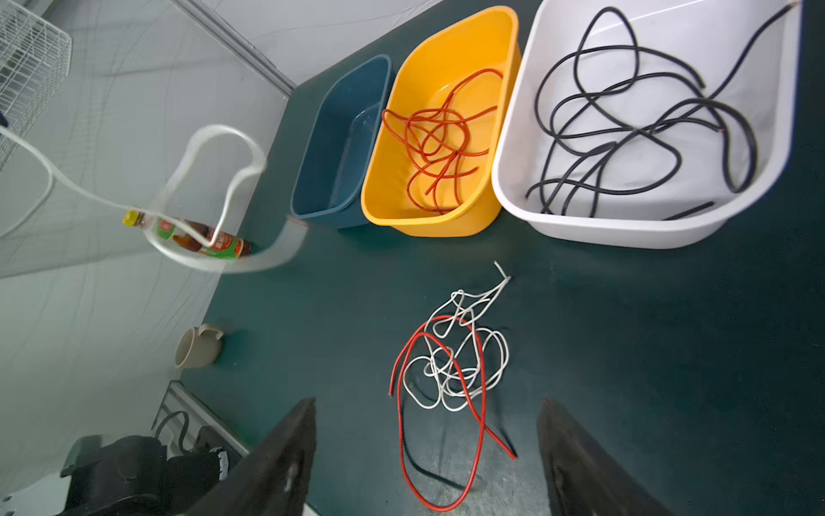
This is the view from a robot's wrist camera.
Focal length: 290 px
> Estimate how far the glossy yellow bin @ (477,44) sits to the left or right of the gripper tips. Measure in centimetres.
right: 7.0
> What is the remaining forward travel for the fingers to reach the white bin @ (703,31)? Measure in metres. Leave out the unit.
0.243
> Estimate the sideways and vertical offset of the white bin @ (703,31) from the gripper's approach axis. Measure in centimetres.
right: 24.4; up: 13.6
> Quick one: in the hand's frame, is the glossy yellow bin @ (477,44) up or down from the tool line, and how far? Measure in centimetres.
up: 14.4
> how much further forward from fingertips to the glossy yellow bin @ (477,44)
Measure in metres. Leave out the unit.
0.377
